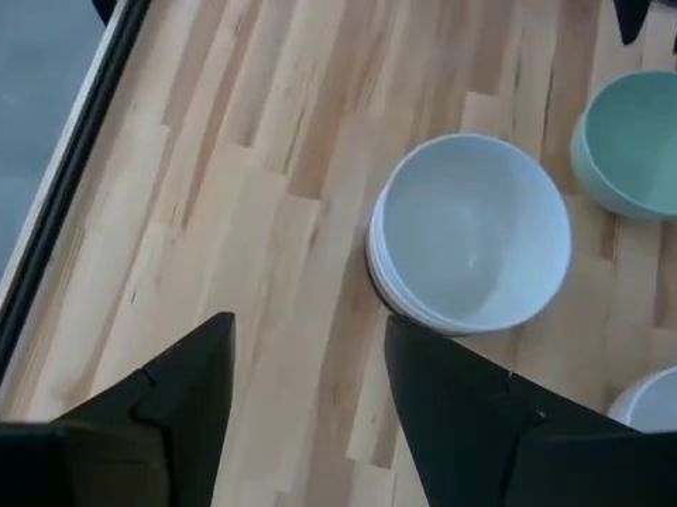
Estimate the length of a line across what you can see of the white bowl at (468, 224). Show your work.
Real size: about 14.7 cm
Opposite edges: (389, 182), (559, 286)
Apparent size = sqrt((559 - 389)^2 + (286 - 182)^2) = 199 px
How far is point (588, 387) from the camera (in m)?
0.44
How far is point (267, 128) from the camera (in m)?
0.53
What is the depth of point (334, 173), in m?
0.51
